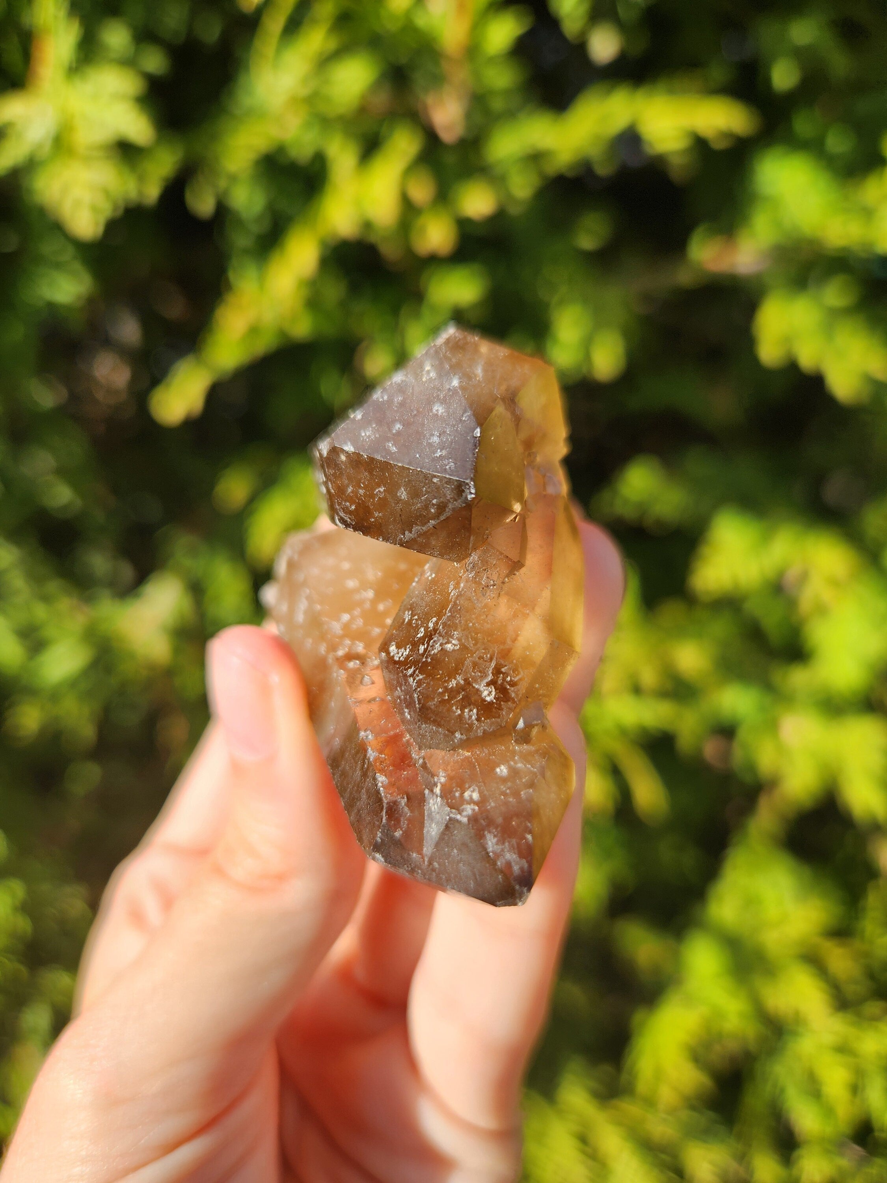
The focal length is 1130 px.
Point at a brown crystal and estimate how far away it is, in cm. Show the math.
Pixel: (445, 616)
Edges: (445, 333), (445, 886)
Size in pixels = 886 - 333 = 553 px
Real size ≈ 6.6 cm
Distance = focal length * real size / size in pixels = 1130 * 6.6 / 553 = 13.5 cm
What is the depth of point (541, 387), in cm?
14.1
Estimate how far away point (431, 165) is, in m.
0.193
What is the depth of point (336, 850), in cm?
15.0
